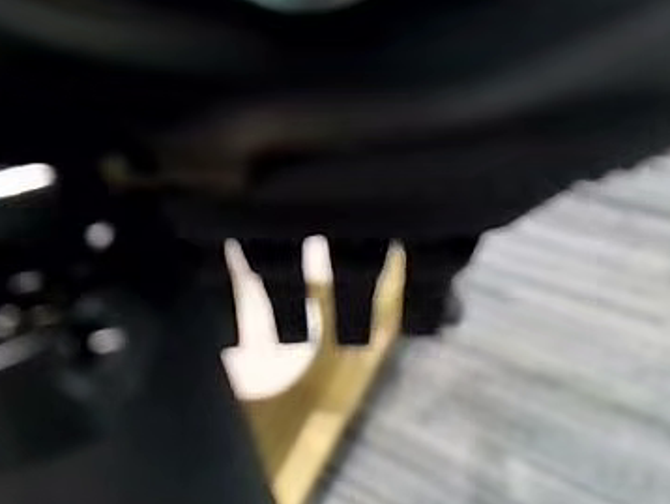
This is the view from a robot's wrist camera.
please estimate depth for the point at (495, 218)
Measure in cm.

around 7.3 cm

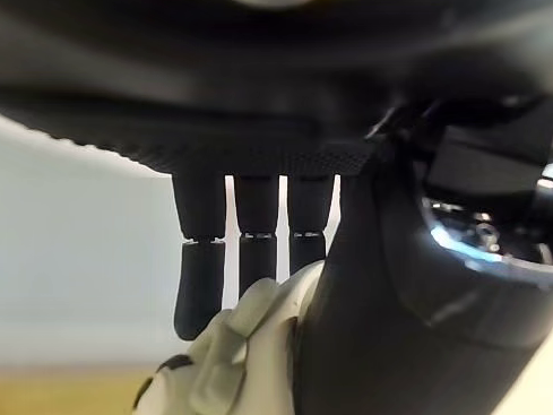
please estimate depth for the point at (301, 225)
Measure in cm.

around 14.7 cm

